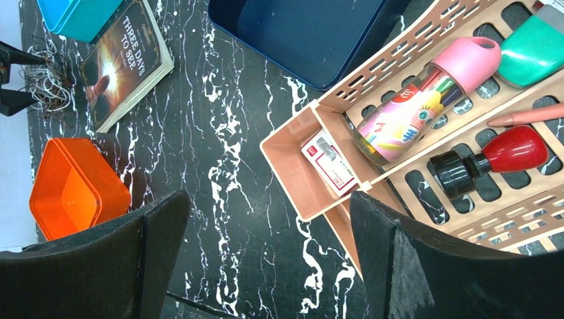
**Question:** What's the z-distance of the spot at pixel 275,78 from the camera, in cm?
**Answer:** about 35.8 centimetres

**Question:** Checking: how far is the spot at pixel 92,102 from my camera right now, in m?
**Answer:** about 0.523 metres

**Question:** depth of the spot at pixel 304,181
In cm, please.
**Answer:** about 29.1 centimetres

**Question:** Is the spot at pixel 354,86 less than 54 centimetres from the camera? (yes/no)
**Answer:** yes

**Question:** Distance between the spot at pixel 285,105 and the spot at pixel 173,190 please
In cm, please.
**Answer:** about 23.3 centimetres

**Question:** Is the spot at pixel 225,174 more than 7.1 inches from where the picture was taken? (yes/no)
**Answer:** yes

